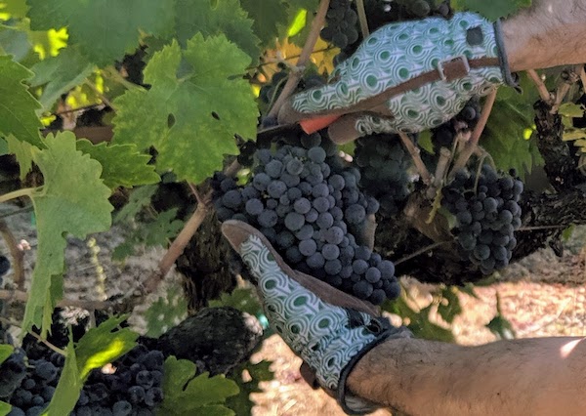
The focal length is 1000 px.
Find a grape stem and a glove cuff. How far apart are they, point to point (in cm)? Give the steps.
Grape stem: at (475, 135), depth ~ 103.9 cm
Glove cuff: at (504, 57), depth ~ 88.6 cm
Gap in the image plane ~ 5.8 cm
Depth gap = 103.9 - 88.6 = 15.3 cm
Straight-line distance = sqrt(gap in the image plane**2 + depth gap**2) = sqrt(5.8**2 + 15.3**2) = 16.4 cm
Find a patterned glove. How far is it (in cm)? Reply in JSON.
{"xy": [407, 77], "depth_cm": 89.6}
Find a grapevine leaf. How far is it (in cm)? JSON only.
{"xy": [62, 216], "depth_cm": 73.7}
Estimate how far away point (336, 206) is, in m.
0.93
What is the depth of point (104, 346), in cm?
81.8
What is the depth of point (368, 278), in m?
0.94
